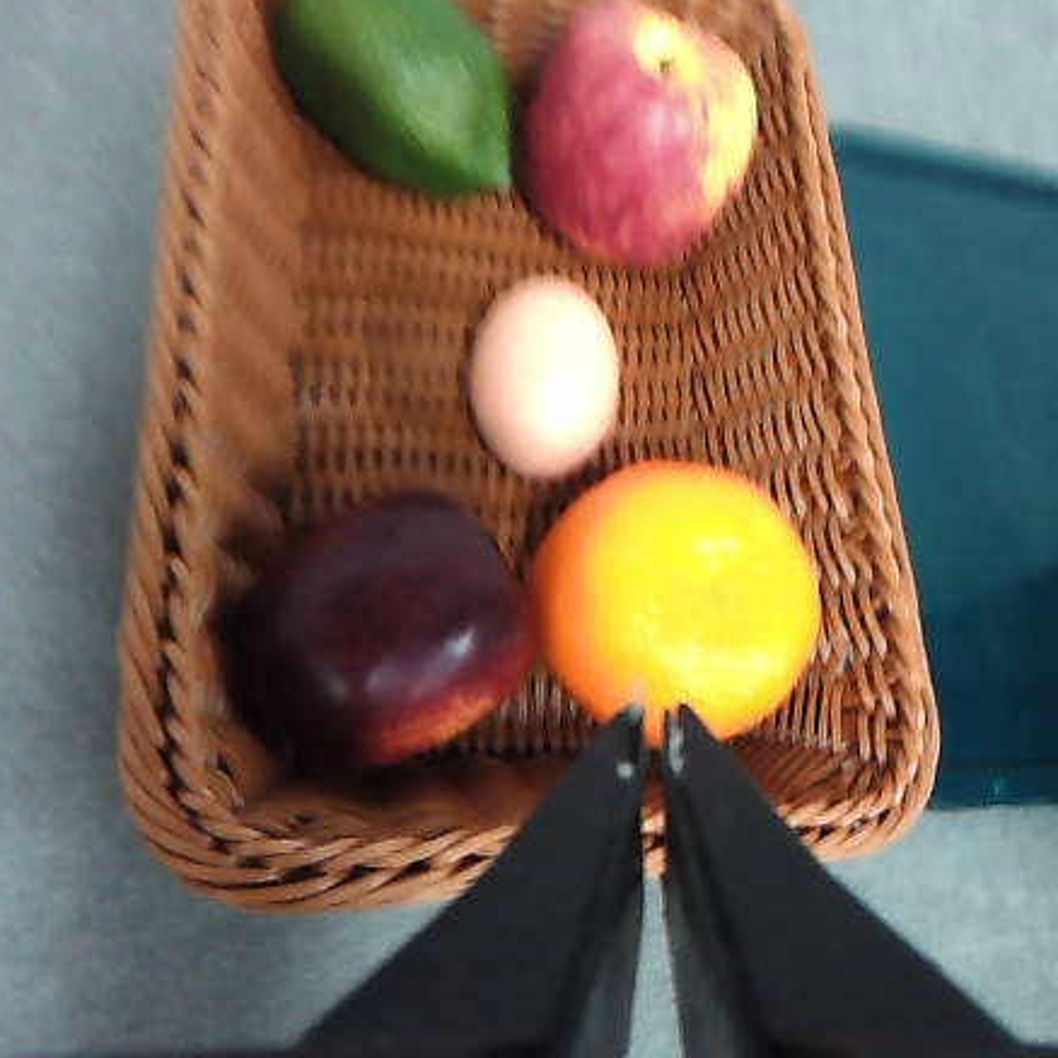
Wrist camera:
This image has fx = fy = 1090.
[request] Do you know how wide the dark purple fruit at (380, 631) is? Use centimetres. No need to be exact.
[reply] 7
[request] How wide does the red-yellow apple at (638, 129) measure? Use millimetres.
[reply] 69
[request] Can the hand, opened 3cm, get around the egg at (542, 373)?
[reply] No.
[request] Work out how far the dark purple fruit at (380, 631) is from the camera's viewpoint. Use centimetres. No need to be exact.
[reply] 24
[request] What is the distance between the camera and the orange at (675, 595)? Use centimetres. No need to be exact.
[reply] 27
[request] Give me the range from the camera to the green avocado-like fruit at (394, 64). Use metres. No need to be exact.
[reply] 0.31
